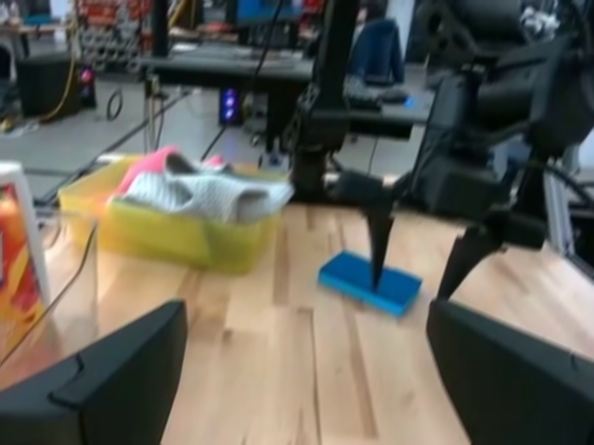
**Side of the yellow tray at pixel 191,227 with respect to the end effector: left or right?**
Left.

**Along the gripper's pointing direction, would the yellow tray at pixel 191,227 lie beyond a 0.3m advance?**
Yes.

